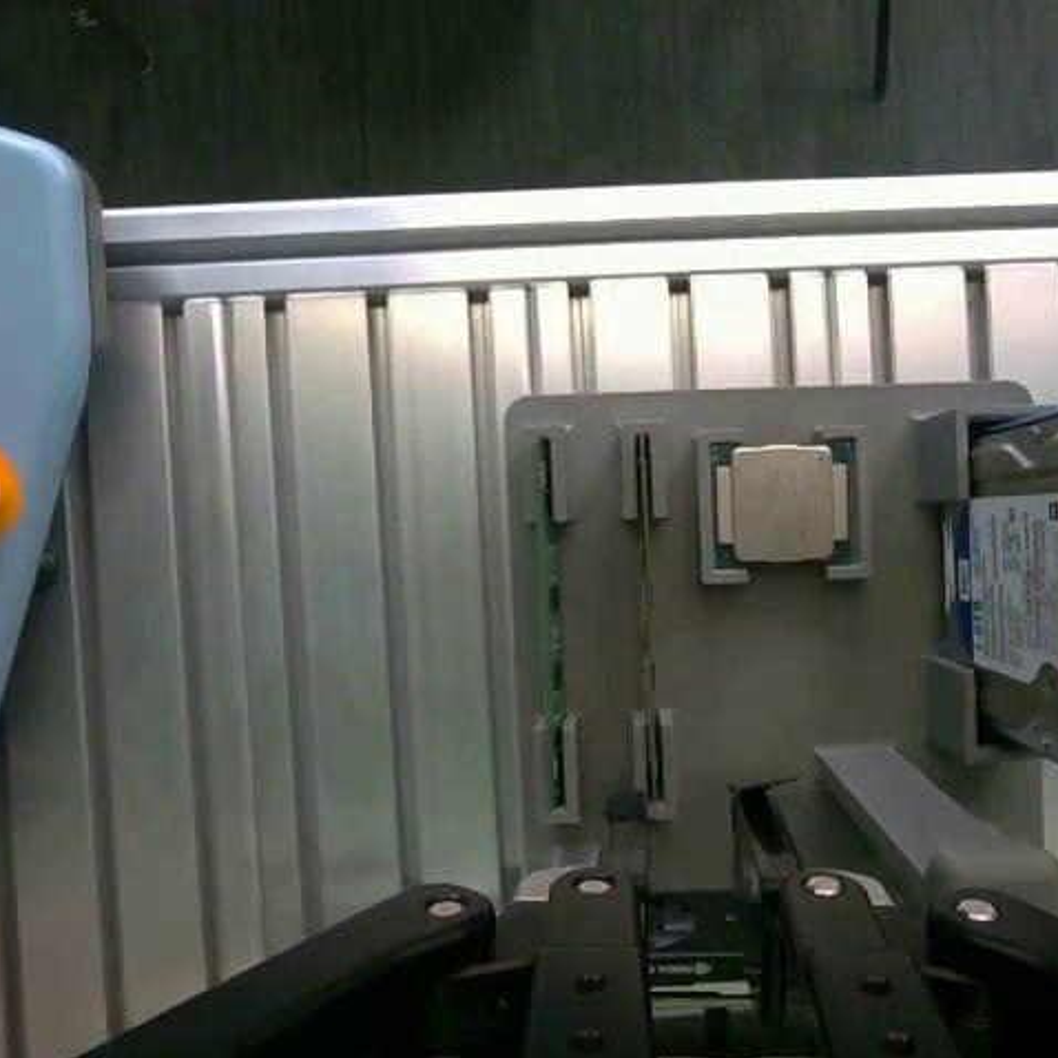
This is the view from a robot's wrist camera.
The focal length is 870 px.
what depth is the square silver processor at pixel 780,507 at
327 mm
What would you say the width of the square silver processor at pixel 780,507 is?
48 mm
